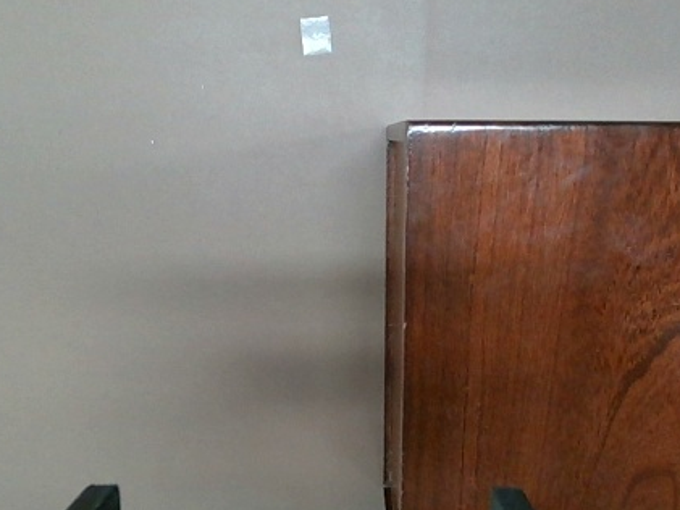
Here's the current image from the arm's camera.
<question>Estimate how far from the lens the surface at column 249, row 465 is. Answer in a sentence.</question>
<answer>Relative to the camera, the surface at column 249, row 465 sits at a depth of 599 mm.</answer>
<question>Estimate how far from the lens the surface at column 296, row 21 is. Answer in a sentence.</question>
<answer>Relative to the camera, the surface at column 296, row 21 sits at a depth of 527 mm.</answer>
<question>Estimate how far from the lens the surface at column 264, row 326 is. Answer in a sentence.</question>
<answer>Relative to the camera, the surface at column 264, row 326 sits at a depth of 574 mm.</answer>
